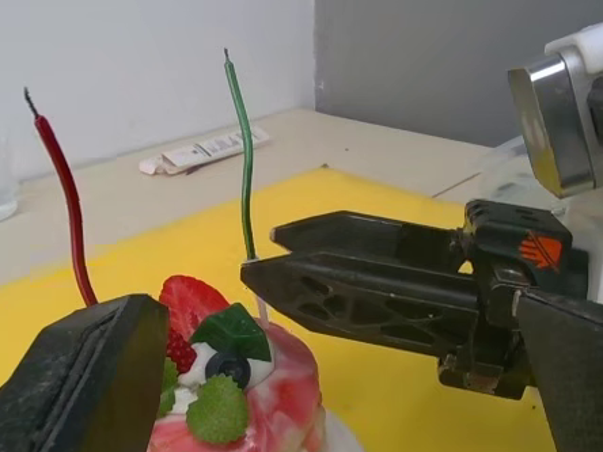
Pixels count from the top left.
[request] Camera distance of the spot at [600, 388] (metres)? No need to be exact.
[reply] Around 0.07 m
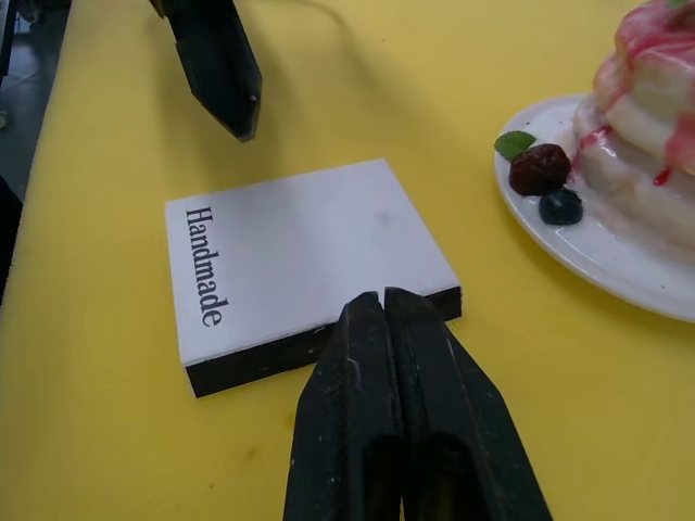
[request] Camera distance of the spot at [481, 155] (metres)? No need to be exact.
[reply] Around 0.18 m
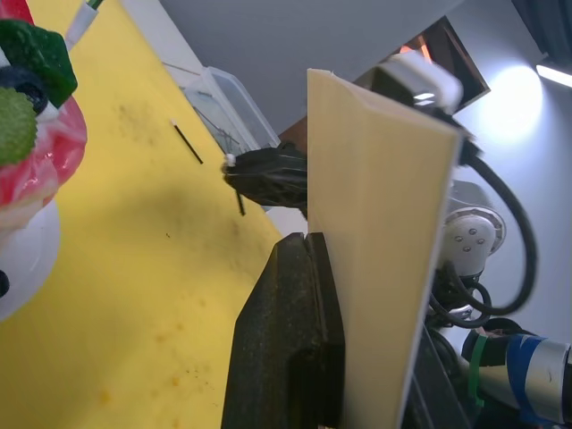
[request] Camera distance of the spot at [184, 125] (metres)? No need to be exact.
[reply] Around 0.40 m
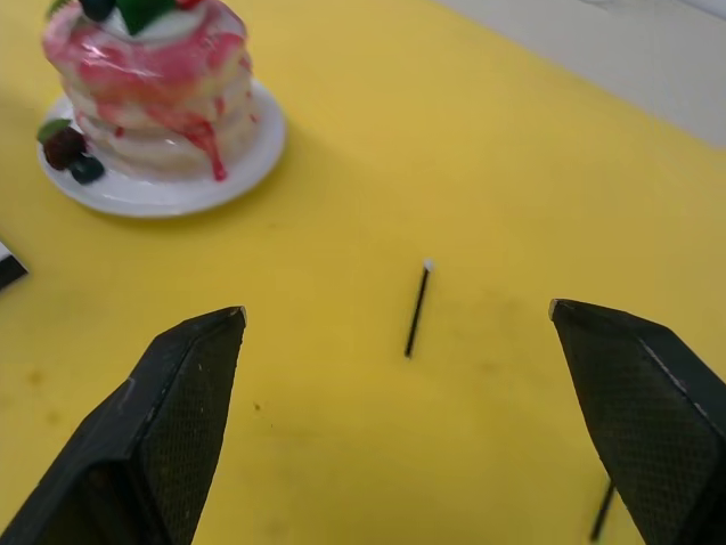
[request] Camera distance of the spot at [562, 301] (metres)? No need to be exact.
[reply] Around 0.10 m
